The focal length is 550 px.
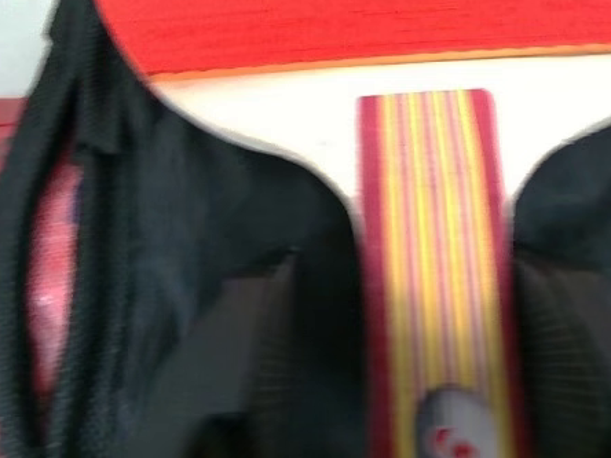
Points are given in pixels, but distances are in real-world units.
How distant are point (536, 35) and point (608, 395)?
0.069 m

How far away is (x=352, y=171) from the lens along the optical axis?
3.75 inches

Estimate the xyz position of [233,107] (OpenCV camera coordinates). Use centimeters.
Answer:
(-1.4, -2.3, 10.4)

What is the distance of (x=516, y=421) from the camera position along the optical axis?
79 mm

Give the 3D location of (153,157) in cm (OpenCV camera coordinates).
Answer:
(-3.4, -1.6, 12.6)

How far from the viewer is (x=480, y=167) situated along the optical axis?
91 mm

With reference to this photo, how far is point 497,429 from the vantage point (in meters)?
0.079

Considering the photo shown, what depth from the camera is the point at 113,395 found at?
0.111 meters

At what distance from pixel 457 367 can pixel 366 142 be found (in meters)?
0.041

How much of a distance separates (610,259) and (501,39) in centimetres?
4.9

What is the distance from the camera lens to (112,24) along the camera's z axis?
0.354ft

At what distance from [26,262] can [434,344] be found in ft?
0.286

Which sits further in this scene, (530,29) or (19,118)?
(19,118)

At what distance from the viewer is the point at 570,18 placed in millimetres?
99

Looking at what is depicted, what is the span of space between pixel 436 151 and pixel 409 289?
25 mm

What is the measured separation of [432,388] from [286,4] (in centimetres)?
7.7

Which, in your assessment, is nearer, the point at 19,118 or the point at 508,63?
the point at 508,63

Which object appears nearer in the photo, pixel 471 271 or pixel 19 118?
pixel 471 271

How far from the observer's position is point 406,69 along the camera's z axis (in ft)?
0.330

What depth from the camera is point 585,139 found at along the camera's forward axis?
0.097 meters

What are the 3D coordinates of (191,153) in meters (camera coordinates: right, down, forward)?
(-0.025, -0.017, 0.123)
